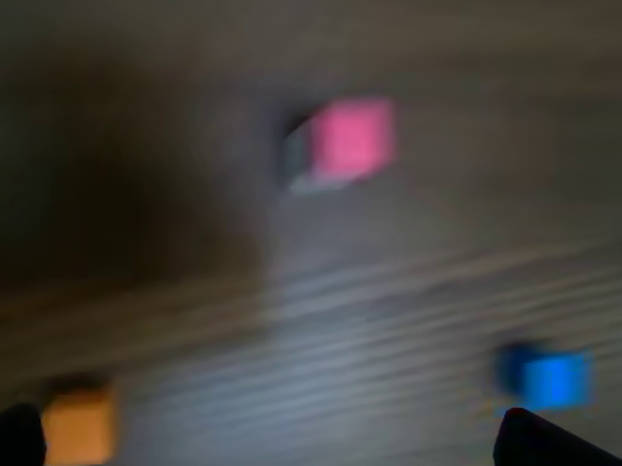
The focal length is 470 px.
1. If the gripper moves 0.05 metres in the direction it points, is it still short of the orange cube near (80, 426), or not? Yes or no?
Yes
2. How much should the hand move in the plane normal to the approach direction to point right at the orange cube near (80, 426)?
8.3 centimetres left and 7.8 centimetres down
